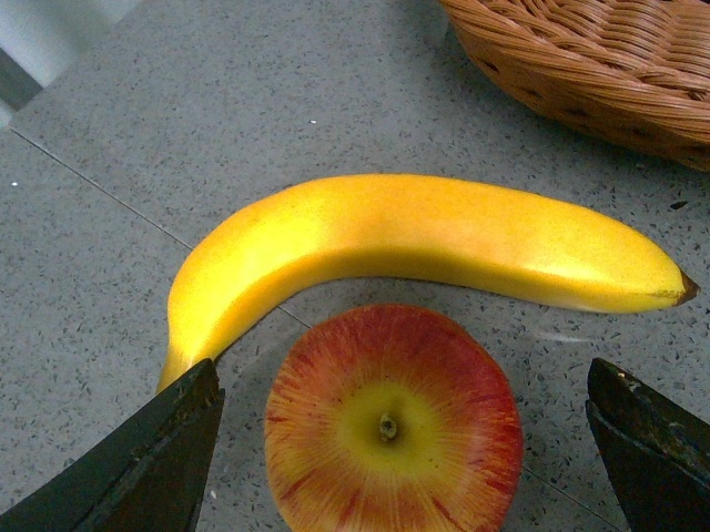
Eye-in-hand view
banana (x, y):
(423,237)
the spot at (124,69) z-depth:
0.29 meters
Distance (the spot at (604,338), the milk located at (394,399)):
can't see any milk
